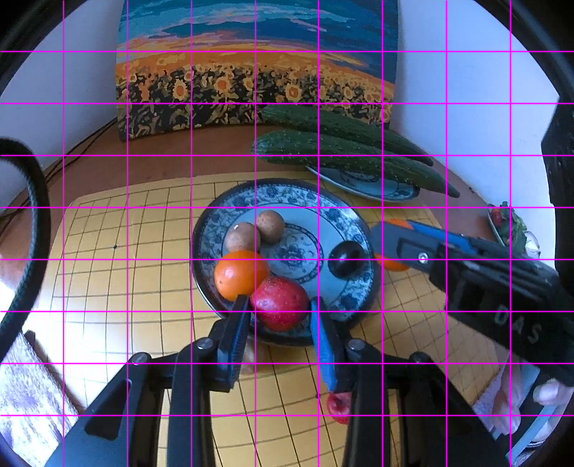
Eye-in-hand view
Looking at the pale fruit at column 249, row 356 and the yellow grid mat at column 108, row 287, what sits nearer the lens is the pale fruit.
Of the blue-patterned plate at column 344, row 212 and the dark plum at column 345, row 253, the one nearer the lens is the dark plum.
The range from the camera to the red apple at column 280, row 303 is 10.9 centimetres.
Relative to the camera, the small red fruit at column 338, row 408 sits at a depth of 9.7 centimetres.
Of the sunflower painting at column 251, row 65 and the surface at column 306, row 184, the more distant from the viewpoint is the sunflower painting at column 251, row 65.
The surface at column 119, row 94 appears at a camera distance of 20.2 centimetres.
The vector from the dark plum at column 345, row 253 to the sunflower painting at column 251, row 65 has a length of 30.0 centimetres.
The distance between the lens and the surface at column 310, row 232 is 18.9 centimetres.
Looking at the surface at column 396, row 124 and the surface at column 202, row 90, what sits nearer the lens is the surface at column 202, row 90.
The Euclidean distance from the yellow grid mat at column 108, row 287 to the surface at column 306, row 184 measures 20.1 centimetres.
